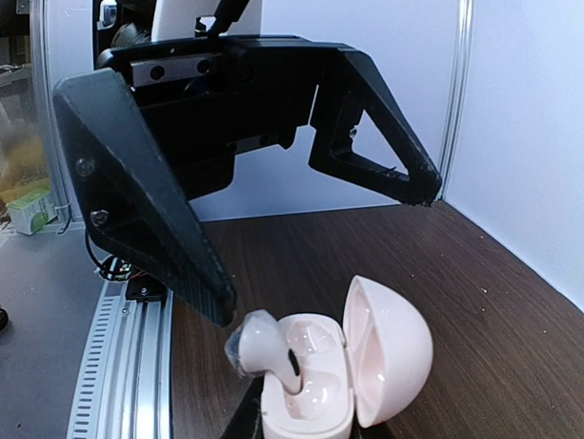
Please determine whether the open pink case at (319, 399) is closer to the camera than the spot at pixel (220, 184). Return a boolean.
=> True
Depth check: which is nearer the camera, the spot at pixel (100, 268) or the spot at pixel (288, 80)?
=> The spot at pixel (288, 80)
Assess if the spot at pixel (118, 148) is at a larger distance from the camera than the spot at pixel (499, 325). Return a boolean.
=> False
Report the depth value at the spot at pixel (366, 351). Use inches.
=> 2.8 in
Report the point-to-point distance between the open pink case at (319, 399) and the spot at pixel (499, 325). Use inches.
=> 20.0 in
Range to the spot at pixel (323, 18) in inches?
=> 23.9 in
